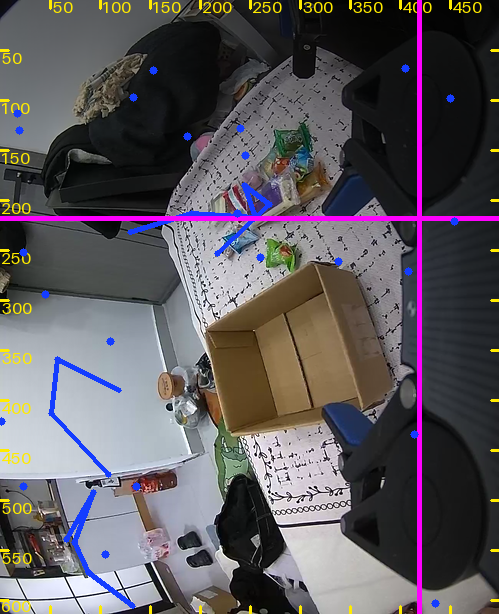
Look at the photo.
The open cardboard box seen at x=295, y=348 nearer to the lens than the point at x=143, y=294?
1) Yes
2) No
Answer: 1
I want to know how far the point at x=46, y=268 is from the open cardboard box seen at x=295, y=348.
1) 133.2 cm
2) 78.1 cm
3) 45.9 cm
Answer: 1
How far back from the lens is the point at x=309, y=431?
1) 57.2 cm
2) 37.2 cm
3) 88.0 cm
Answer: 2
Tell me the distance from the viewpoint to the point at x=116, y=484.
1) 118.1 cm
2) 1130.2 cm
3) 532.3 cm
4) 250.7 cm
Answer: 1
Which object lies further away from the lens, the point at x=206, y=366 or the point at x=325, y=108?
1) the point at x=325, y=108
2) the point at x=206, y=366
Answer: 2
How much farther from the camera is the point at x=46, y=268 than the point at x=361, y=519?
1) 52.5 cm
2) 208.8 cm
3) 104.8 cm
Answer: 3
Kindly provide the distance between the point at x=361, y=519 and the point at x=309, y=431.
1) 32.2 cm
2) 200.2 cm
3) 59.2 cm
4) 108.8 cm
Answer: 1
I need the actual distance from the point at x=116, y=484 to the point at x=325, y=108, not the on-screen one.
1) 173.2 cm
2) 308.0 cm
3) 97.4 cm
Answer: 1
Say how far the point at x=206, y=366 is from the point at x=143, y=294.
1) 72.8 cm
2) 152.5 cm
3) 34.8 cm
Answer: 1
